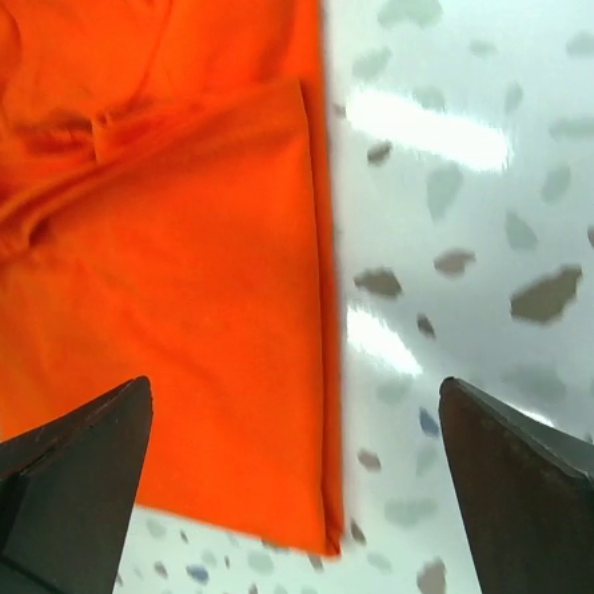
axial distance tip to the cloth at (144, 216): 10 centimetres
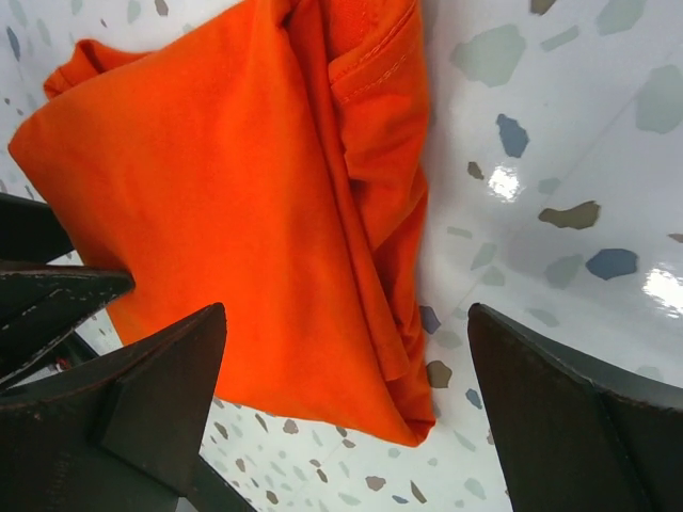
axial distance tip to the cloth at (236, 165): 7 centimetres
